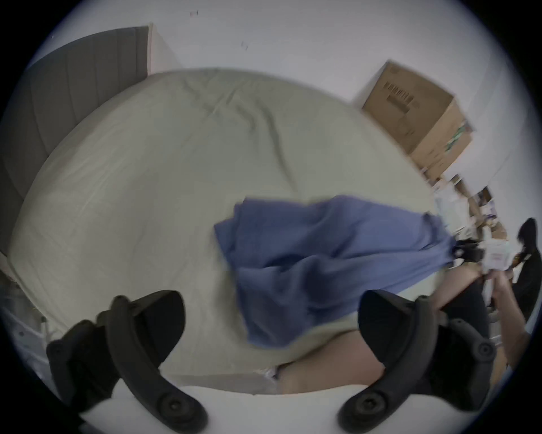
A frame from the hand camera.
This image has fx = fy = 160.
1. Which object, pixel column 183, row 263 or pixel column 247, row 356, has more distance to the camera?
pixel column 183, row 263
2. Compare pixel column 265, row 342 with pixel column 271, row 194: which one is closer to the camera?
pixel column 265, row 342
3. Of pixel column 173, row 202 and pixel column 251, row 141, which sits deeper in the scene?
pixel column 251, row 141
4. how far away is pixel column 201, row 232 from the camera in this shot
about 16.2cm
